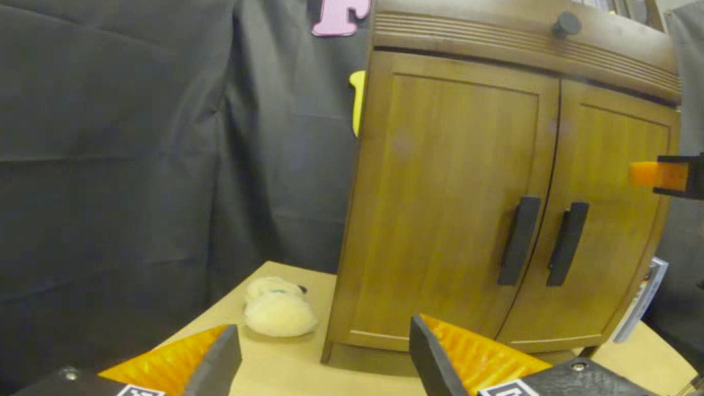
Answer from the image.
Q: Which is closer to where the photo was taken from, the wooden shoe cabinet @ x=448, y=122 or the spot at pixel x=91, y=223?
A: The wooden shoe cabinet @ x=448, y=122
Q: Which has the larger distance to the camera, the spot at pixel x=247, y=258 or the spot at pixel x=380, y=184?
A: The spot at pixel x=247, y=258
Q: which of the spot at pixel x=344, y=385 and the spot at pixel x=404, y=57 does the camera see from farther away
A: The spot at pixel x=344, y=385
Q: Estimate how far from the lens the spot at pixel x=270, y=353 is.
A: Approximately 597 millimetres
